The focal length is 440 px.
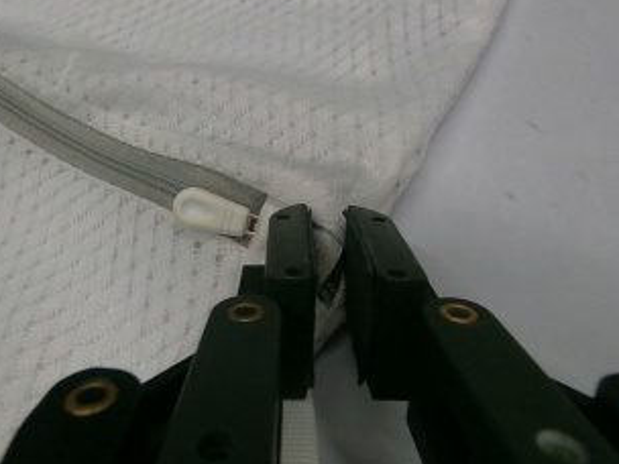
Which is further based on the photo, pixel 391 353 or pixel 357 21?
pixel 357 21

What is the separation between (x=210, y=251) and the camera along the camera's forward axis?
0.11m

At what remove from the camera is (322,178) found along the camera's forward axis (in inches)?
4.47

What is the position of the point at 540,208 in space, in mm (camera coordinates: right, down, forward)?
(62, -6, 122)

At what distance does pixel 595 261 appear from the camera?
0.12 meters

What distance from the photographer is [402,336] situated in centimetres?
7.7

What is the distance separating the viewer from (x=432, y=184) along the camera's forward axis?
4.97 inches

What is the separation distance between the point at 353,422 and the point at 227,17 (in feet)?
0.49

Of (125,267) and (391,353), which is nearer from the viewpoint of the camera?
(391,353)

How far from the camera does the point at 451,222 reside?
0.12 m

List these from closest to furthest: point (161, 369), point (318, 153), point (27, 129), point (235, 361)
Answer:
point (235, 361) < point (161, 369) < point (318, 153) < point (27, 129)

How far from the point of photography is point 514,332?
0.356 ft

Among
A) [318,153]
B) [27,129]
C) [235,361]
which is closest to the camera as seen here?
[235,361]

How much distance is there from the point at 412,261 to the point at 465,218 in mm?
49

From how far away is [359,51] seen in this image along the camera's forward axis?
0.16 meters

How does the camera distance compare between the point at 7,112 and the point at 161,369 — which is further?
the point at 7,112

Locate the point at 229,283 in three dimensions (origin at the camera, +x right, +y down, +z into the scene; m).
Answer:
(-0.019, 0.012, 0.104)

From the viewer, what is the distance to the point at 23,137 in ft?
0.48

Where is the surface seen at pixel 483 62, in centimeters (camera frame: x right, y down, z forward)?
(5.8, -5.7, 15.0)

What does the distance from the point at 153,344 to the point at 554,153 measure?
12.1 cm

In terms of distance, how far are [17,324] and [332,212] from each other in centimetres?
8.2

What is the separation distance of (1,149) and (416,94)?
5.50 inches

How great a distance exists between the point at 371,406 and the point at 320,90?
0.298ft
